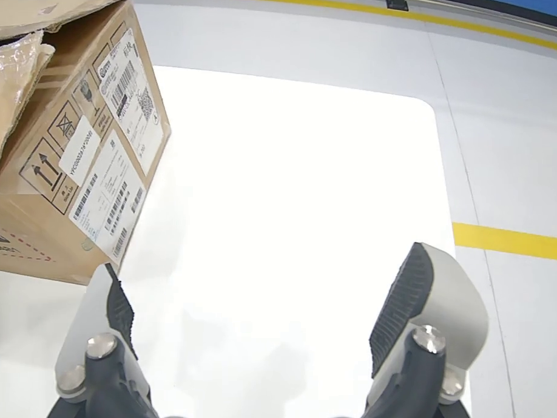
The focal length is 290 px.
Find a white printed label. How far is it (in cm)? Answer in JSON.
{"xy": [125, 88], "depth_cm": 28.0}
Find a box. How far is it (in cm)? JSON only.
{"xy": [30, 127], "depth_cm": 18.2}
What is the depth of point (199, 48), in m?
1.558
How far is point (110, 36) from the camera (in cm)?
24.4
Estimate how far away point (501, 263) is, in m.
1.001
